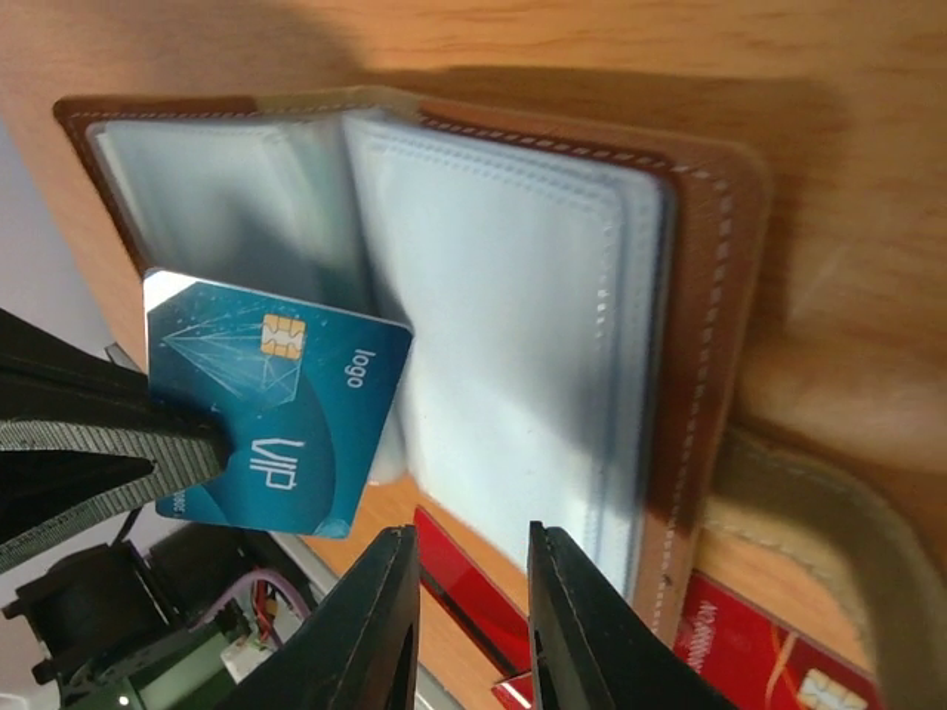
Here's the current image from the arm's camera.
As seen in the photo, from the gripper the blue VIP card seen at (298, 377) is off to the left.
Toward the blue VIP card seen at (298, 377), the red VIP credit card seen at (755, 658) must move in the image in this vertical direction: up.
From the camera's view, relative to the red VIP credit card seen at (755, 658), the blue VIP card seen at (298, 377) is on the left.
